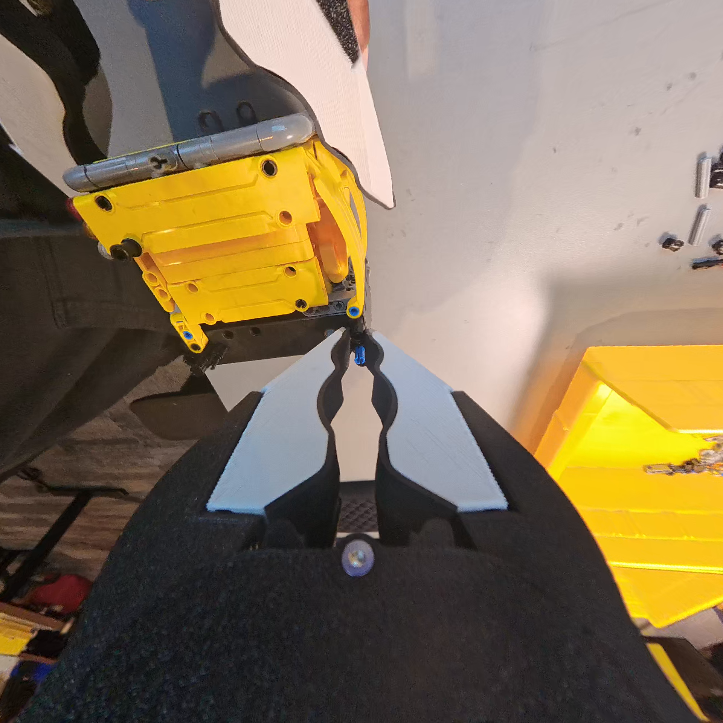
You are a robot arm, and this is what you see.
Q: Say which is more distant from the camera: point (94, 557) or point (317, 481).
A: point (94, 557)
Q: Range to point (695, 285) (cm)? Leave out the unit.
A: 22.6
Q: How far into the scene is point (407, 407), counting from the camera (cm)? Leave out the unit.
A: 8.9
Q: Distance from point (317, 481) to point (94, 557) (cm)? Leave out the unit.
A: 450.6
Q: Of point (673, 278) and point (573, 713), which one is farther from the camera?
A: point (673, 278)
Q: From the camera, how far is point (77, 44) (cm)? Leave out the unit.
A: 10.9
